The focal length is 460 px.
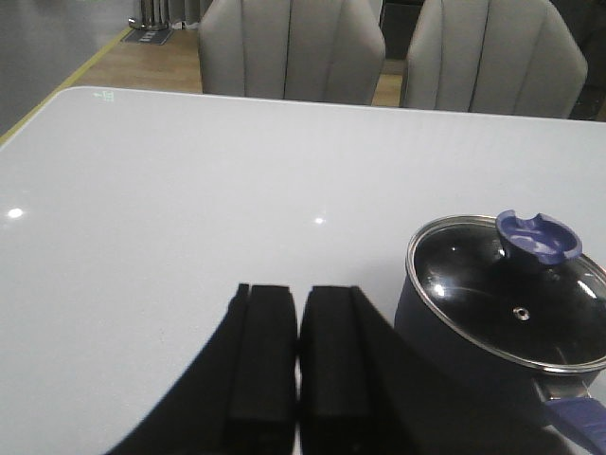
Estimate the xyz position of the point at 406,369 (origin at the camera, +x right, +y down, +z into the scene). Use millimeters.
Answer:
(17, 26, 75)

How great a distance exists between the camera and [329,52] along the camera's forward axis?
1243 mm

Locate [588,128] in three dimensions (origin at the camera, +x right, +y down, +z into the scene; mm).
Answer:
(539, -148, 888)

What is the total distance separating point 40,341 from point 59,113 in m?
0.454

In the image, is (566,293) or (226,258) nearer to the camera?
(566,293)

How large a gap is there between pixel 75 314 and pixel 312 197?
0.305 metres

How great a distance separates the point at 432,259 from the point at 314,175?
289 mm

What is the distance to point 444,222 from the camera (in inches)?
17.01

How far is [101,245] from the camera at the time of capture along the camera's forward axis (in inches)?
19.36

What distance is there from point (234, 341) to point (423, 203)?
0.559 metres

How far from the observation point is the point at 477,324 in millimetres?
327

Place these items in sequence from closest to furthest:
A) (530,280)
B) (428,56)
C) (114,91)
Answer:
(530,280) → (114,91) → (428,56)

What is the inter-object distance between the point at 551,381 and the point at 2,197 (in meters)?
0.577

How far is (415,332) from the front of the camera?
37.3 cm

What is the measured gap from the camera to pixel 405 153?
0.733 metres

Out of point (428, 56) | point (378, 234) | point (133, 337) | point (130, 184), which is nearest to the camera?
point (133, 337)

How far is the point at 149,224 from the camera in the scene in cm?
52.7

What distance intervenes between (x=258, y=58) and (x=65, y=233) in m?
0.873

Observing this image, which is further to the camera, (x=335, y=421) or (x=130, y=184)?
(x=130, y=184)

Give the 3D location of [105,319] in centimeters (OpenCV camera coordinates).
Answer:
(-17.5, 10.0, 41.3)

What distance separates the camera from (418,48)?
3.833 feet

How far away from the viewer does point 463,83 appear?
1.288 meters

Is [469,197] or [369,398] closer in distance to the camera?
[369,398]
